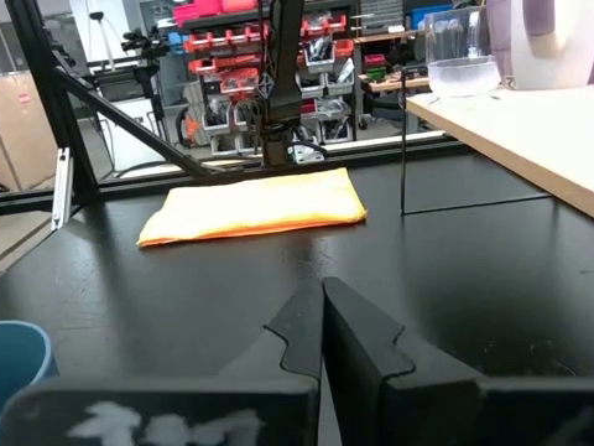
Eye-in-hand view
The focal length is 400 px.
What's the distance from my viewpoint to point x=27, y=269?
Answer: 49.4 centimetres.
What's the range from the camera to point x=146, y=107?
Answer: 329.1 centimetres.
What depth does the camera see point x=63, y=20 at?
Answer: 322.9 centimetres.
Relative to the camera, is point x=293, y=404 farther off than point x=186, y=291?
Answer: No.
